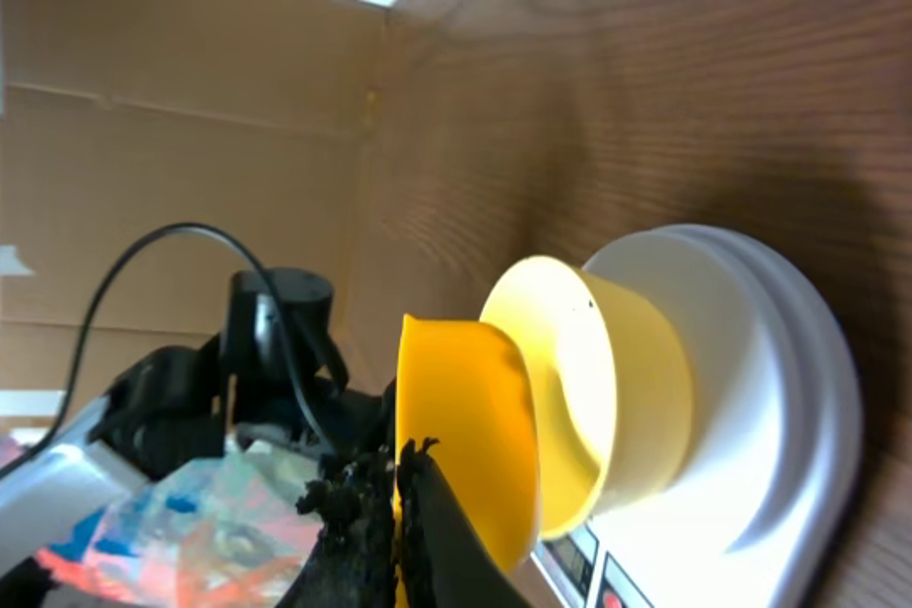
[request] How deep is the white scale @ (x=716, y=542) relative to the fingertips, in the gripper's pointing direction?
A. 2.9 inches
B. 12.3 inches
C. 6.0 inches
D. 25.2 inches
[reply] A. 2.9 inches
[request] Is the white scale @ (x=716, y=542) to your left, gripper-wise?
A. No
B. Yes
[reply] A. No
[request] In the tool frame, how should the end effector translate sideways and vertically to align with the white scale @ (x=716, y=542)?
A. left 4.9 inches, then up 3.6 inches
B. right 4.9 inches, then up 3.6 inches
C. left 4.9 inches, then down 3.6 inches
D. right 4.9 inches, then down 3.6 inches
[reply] D. right 4.9 inches, then down 3.6 inches
